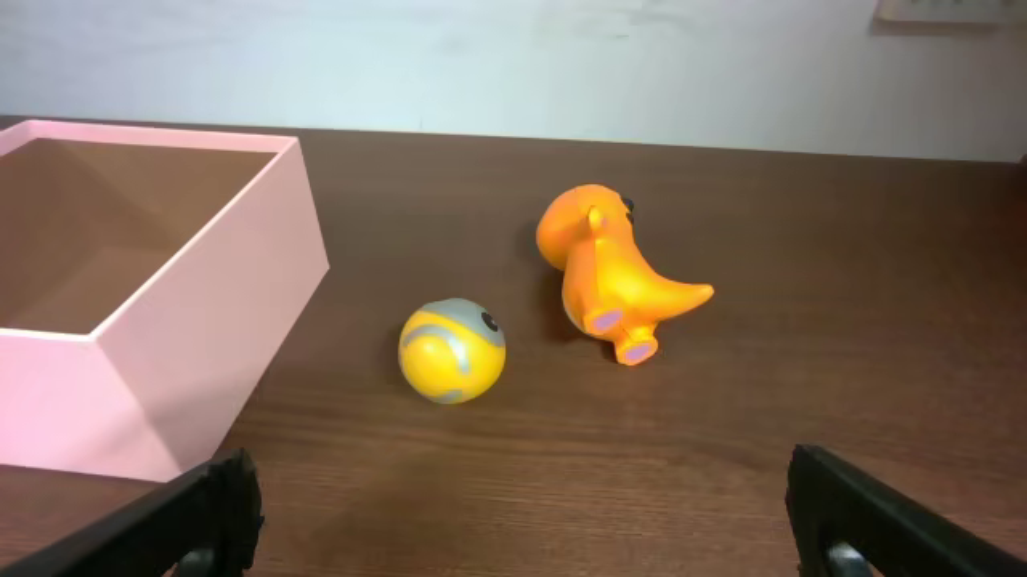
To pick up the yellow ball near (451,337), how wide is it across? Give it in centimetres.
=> 6 centimetres
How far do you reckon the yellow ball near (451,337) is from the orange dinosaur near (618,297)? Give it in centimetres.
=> 10 centimetres
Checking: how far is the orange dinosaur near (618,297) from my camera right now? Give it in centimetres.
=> 31 centimetres
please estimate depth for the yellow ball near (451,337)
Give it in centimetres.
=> 28 centimetres
